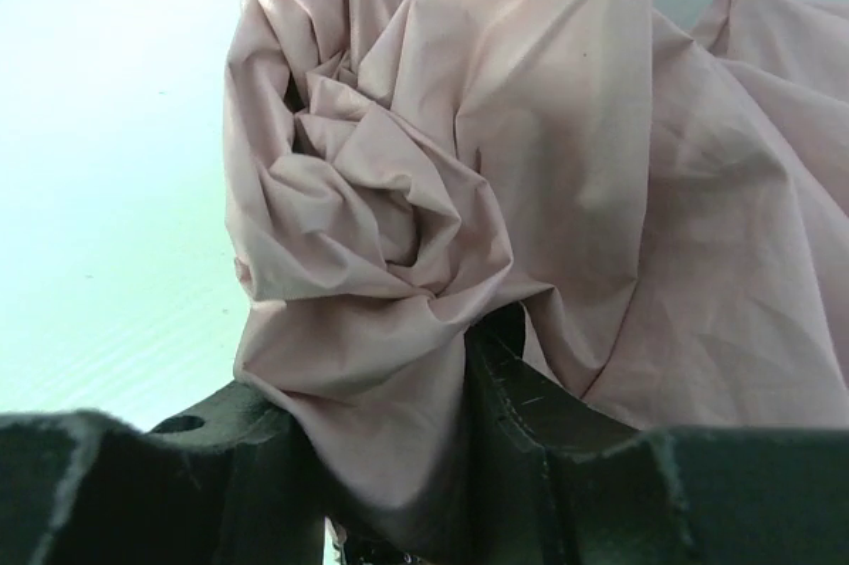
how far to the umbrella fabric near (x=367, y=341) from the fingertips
5.6 cm

